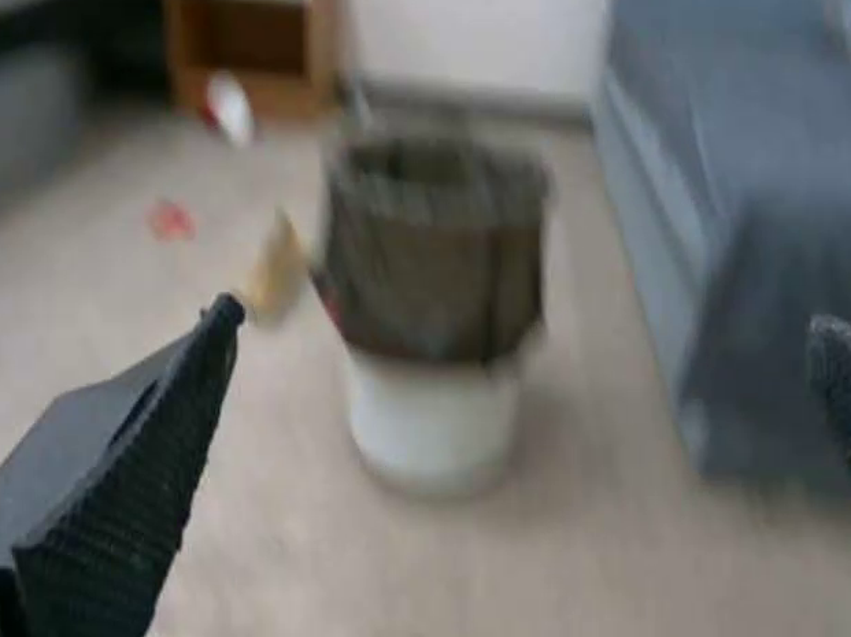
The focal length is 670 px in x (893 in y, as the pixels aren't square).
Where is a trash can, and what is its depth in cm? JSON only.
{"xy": [429, 276], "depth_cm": 62.9}
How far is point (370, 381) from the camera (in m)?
0.70
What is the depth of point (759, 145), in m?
0.74
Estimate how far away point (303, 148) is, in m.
1.64
